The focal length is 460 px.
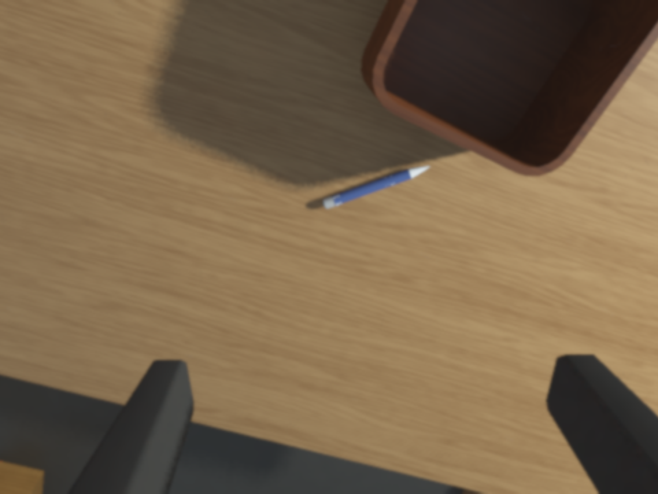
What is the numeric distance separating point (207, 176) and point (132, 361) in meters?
0.241

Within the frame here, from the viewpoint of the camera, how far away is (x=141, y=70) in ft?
1.201

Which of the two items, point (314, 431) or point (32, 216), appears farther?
point (314, 431)

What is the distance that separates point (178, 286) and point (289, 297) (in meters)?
0.114

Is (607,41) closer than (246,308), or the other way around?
(607,41)

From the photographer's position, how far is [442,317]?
48.3cm

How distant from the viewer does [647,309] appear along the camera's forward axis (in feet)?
1.591

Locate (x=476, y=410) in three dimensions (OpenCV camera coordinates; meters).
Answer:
(0.170, 0.190, 0.542)

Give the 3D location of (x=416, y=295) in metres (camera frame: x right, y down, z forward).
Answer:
(0.087, 0.050, 0.470)

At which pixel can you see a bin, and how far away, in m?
[509,70], 0.375 m

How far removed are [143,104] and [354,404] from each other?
389 mm

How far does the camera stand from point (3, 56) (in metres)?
0.357

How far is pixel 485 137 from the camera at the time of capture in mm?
398

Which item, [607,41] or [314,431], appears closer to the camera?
[607,41]

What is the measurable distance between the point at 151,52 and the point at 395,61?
0.197 m

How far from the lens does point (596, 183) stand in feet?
1.388

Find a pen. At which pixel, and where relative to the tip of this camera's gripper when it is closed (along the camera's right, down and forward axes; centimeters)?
(372, 187), offset (2.9, -8.2, 30.7)

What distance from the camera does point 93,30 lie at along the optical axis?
1.154 ft

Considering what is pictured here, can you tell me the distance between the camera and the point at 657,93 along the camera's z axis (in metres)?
0.391
